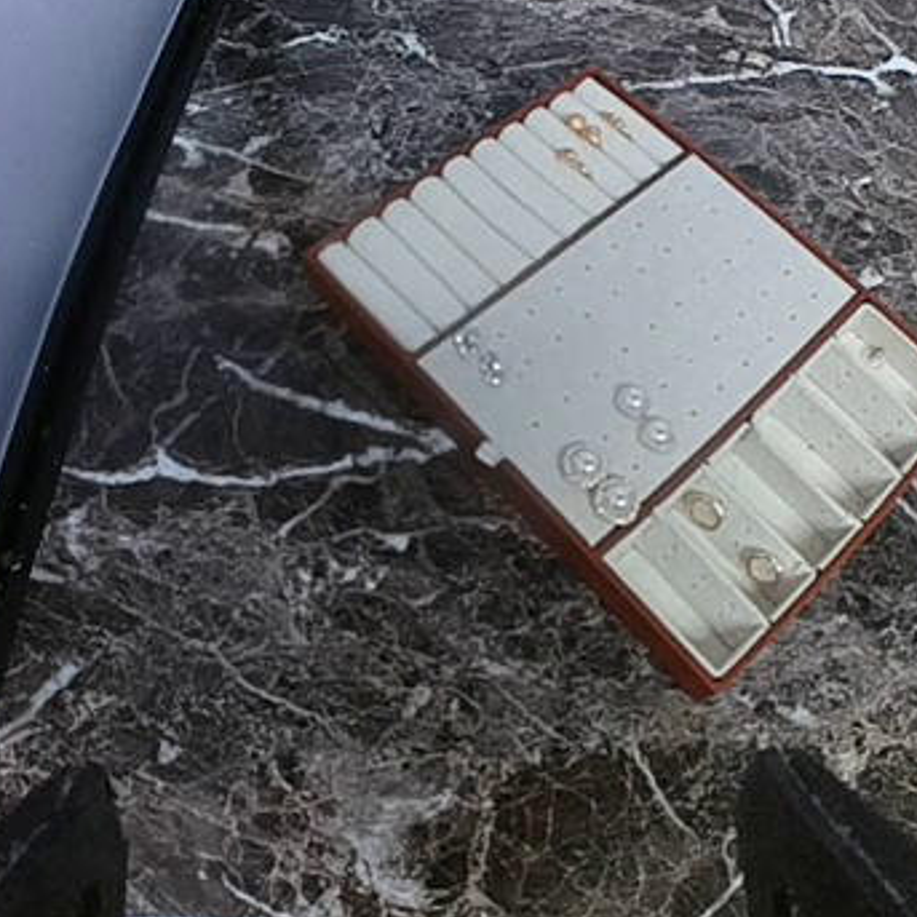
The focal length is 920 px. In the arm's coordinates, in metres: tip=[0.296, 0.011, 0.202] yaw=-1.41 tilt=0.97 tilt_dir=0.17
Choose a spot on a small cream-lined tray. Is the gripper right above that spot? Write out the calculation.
Small cream-lined tray: pixel (693, 402)
Where the gripper would land: (439, 828)
Error right in the picture ~ 0.089 m
Error up in the picture ~ 0.135 m
Picture right, in the arm's axes = (cos(yaw), sin(yaw)) = (cos(-1.41), sin(-1.41)) = (0.160, -0.987)
Picture up, in the arm's axes = (-sin(yaw), cos(yaw)) = (0.987, 0.160)
Move = error right * picture right + error up * picture up = 0.089 * (0.160, -0.987) + 0.135 * (0.987, 0.160) = (0.147, -0.066) m
Target = tip + move = (0.296, 0.011) + (0.147, -0.066) = (0.443, -0.055) m
Length of the move = sqrt(0.147**2 + (-0.066)**2) = 0.161 m
Lined up (within 0.02 m)? 0.161 >= 0.02, so no
